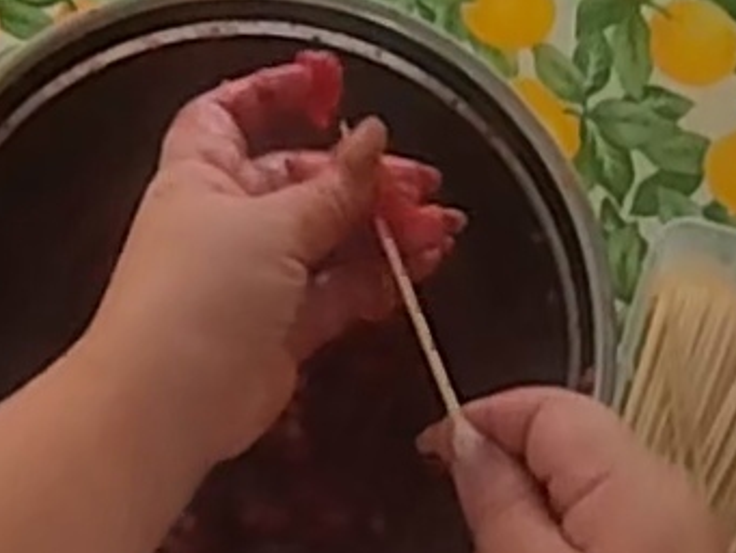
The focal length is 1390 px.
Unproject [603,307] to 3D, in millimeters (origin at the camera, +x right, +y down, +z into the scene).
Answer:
(88, 12, 528)

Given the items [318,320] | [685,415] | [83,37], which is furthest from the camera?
[685,415]

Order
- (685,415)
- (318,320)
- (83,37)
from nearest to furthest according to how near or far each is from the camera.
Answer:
(318,320) → (83,37) → (685,415)

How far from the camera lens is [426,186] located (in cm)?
47.2

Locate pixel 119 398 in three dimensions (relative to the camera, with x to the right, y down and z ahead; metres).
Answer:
(-0.071, 0.035, 0.394)

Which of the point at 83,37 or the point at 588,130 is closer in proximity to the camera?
the point at 83,37

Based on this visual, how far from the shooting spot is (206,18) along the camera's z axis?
55.9cm

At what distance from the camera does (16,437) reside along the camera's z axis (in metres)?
0.39

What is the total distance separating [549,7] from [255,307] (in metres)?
0.35

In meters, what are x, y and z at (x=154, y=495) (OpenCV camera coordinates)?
(-0.063, 0.064, 0.402)

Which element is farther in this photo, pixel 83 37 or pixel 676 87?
pixel 676 87

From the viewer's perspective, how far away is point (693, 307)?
67.6 cm

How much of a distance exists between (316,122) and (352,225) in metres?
0.06

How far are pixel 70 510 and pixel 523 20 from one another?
1.375ft

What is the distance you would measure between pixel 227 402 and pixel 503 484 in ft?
0.29

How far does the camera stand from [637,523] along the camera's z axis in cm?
40.4

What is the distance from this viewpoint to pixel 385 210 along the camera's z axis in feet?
1.53

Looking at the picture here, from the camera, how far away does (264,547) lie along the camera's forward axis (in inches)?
24.38

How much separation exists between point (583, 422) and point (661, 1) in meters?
0.36

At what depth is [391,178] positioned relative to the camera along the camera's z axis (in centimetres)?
46.4

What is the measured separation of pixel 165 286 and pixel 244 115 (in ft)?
0.33

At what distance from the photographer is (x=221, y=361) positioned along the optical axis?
1.362 ft
